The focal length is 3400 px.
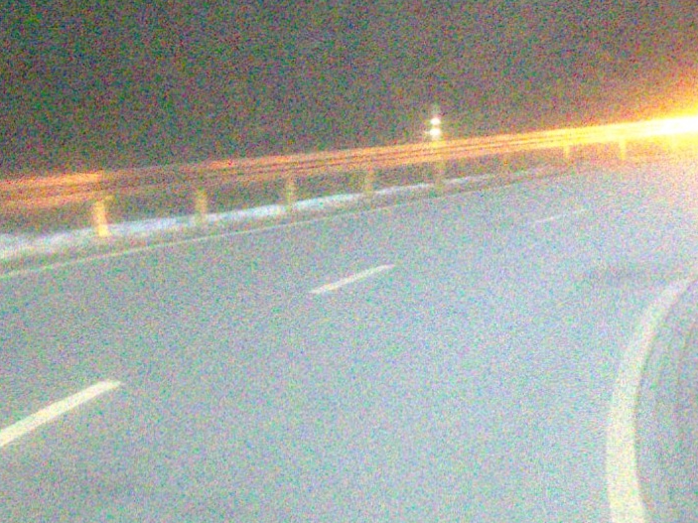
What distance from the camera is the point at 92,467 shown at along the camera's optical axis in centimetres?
1468

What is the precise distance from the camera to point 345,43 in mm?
65847

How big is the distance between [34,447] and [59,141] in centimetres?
3558

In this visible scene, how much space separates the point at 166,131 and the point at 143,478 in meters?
36.5

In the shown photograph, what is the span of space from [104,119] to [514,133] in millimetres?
6146

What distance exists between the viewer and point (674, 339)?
22.2 metres

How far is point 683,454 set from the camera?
15559 mm

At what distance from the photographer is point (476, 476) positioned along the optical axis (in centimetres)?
1442

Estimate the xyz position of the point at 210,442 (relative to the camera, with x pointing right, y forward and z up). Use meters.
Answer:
(-0.64, 15.69, -0.82)

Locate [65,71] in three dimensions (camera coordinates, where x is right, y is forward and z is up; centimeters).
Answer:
(-428, 5117, 283)

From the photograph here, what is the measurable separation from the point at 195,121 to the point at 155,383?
3545cm

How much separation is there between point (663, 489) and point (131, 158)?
37.1m

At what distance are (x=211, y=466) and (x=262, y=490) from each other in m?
0.68

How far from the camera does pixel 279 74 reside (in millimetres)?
65473

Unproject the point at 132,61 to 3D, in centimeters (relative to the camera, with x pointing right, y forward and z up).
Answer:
(-321, 5033, 296)

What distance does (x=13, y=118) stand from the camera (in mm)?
45326

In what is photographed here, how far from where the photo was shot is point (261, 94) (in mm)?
58547

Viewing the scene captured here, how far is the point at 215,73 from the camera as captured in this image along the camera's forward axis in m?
58.8
